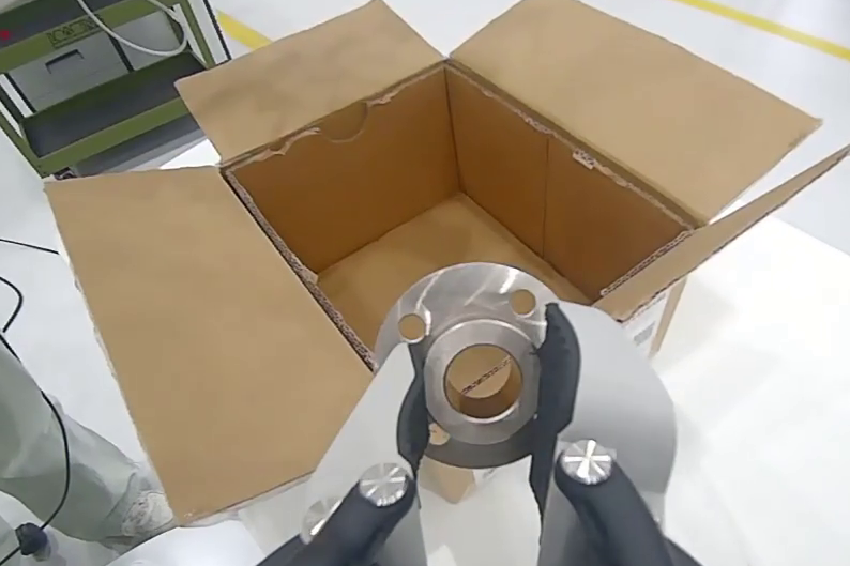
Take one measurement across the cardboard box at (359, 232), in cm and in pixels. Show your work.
Actual size ≈ 46.4 cm
Edge pixels: (99, 331), (750, 85)
Size in pixels = √((750 - 99)² + (331 - 85)²) = 696 px
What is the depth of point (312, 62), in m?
0.473
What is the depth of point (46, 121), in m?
1.674
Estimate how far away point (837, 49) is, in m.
1.855
